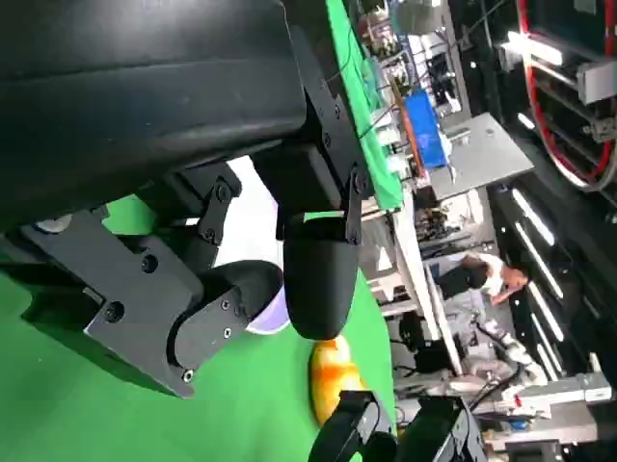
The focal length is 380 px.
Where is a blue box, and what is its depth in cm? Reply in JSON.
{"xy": [424, 130], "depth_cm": 117.2}
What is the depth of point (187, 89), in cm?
6.6
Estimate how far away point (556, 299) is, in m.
5.17
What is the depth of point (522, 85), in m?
5.62
